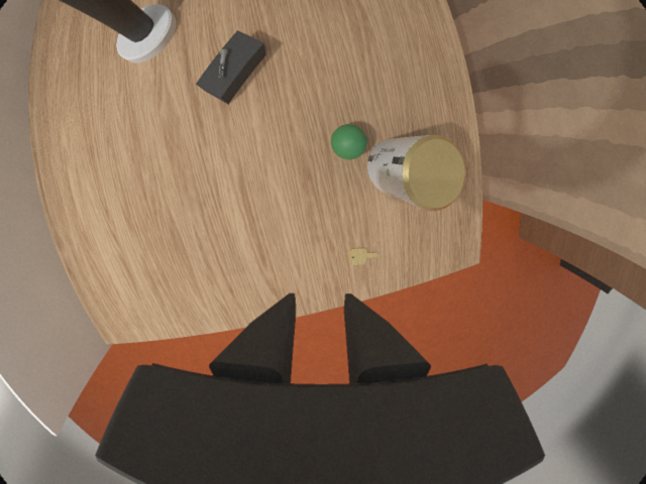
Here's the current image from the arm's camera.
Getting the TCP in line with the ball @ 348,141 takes 31 mm to the right and 68 mm up.
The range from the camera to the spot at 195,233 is 302 mm.
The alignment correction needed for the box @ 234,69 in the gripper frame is 92 mm to the left and 157 mm up.
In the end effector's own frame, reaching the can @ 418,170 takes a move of 88 mm to the right, 50 mm up and 111 mm forward.
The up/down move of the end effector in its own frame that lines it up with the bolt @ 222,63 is 164 mm up.
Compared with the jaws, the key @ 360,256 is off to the right.
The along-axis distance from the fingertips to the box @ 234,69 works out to 173 mm.
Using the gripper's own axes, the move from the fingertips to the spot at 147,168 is 230 mm to the left, 53 mm up and 180 mm forward.
